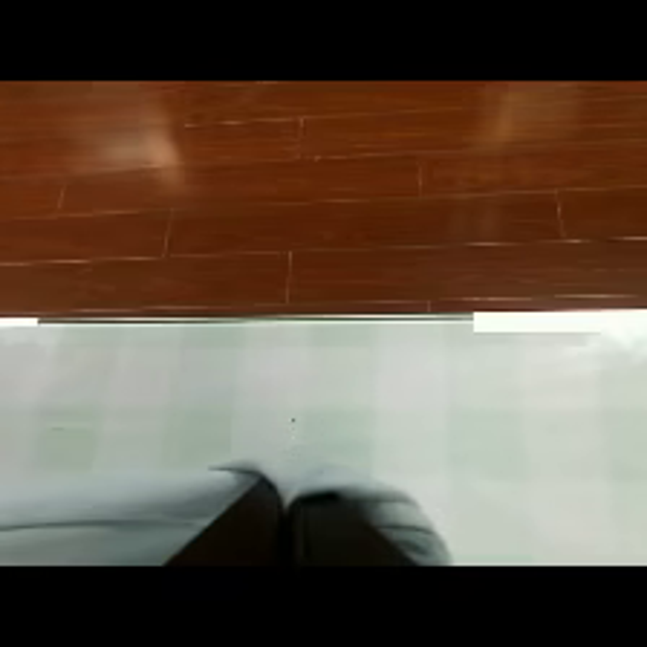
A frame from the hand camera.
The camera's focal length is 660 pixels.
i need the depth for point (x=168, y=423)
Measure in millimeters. 367 millimeters
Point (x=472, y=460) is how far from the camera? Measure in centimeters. 33.8 centimeters
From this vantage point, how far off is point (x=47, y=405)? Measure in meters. 0.381 meters
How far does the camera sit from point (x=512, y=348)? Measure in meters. 0.375 meters
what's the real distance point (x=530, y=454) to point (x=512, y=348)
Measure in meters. 0.068 meters
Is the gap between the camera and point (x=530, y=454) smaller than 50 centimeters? yes
